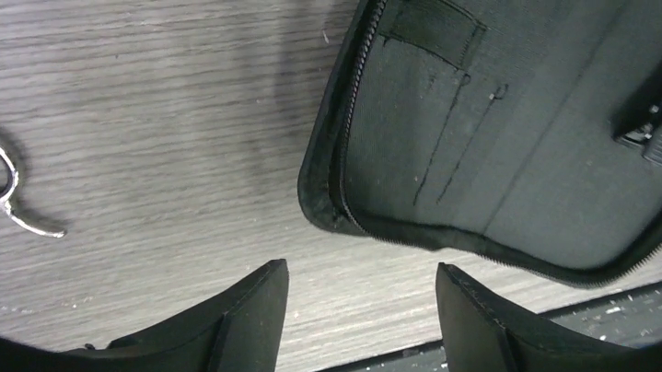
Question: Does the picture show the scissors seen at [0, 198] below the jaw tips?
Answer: No.

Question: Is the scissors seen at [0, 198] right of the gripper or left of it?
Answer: I'm going with left.

